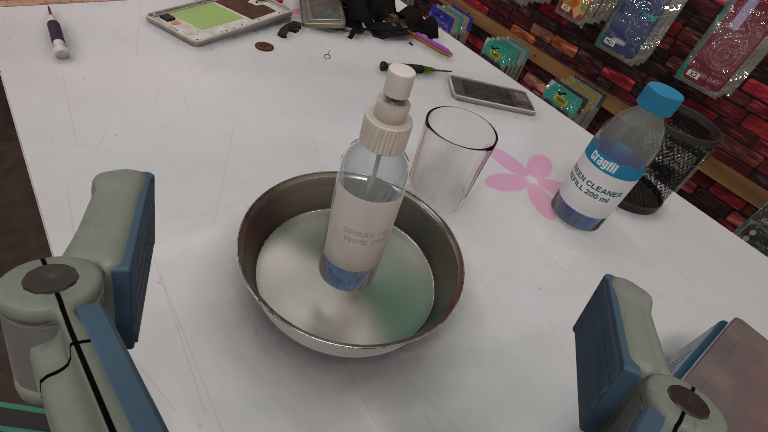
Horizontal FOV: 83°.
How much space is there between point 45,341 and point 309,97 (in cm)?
44.0

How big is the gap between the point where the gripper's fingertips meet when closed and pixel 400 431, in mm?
165

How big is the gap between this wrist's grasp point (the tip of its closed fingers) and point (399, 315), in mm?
173

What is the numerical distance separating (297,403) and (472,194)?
0.259 m

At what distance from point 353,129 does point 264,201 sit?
18.6 cm

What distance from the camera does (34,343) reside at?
0.071 m

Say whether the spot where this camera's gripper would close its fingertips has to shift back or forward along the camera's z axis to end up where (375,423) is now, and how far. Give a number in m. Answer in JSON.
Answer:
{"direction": "forward", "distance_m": 0.122}

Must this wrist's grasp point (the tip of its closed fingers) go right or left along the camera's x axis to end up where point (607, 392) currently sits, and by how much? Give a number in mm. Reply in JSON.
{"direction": "right", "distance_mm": 50}

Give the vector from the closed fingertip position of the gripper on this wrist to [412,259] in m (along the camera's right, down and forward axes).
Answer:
(0.022, 0.021, 0.203)

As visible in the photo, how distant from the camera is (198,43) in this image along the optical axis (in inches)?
19.71

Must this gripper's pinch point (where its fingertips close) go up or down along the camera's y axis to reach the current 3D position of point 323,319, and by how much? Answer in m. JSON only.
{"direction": "down", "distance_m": 0.053}

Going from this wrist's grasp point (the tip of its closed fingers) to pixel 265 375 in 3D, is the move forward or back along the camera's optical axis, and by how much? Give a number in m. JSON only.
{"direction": "forward", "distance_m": 0.127}

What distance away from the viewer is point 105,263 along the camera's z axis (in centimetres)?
8.1

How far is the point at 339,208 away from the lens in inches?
9.60

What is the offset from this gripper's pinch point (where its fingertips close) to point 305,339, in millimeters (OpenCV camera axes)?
(-44, 58, 120)

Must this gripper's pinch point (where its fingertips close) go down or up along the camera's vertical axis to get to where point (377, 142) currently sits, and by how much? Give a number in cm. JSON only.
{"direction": "up", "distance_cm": 4.8}

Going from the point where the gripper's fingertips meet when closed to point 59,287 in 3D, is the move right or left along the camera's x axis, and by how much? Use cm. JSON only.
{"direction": "left", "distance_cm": 5.4}

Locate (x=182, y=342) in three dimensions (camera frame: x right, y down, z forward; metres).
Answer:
(-0.119, 0.074, 0.255)

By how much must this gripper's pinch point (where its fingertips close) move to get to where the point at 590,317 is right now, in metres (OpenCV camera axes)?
(0.061, 0.018, 0.000)

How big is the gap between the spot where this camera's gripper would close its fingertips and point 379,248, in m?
0.138
